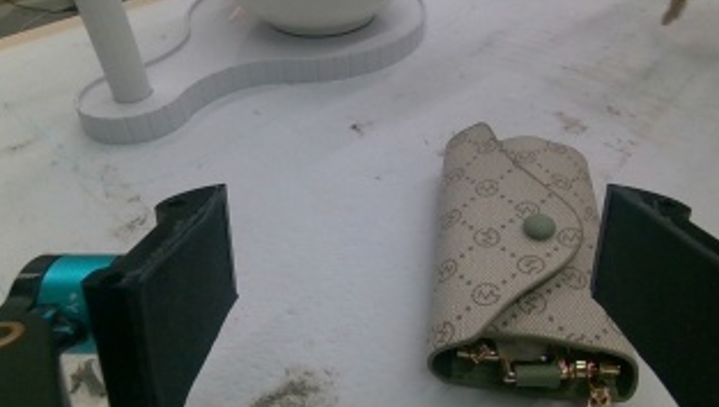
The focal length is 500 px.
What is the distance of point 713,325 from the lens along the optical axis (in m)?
0.072

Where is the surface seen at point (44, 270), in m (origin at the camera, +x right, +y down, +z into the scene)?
(-0.050, 0.011, 0.080)

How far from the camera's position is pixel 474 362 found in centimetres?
16.1

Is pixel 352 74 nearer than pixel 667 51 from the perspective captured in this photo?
Yes

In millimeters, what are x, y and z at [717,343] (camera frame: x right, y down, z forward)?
(52, 20, 71)

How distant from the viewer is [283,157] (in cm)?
25.0

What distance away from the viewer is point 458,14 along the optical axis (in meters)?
0.386

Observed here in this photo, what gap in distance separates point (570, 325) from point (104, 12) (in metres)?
0.240

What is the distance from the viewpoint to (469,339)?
0.467ft

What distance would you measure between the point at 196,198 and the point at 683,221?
0.287 ft

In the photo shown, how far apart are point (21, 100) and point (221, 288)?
0.906 ft

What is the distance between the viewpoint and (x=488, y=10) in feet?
1.292

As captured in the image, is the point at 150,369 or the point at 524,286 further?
the point at 524,286

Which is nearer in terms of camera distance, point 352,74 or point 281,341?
point 281,341

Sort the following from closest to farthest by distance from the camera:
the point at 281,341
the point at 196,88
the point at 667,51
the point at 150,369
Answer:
the point at 150,369 → the point at 281,341 → the point at 196,88 → the point at 667,51

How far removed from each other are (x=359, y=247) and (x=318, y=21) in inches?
6.40

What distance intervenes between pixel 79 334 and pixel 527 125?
0.245 m

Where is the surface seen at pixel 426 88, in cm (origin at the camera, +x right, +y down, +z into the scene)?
(4.0, -6.9, 30.1)

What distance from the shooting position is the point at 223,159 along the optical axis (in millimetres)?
250

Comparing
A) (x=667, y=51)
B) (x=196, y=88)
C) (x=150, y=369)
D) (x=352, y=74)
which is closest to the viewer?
(x=150, y=369)

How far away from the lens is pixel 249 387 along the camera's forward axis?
160 mm

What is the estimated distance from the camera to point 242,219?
0.218 meters
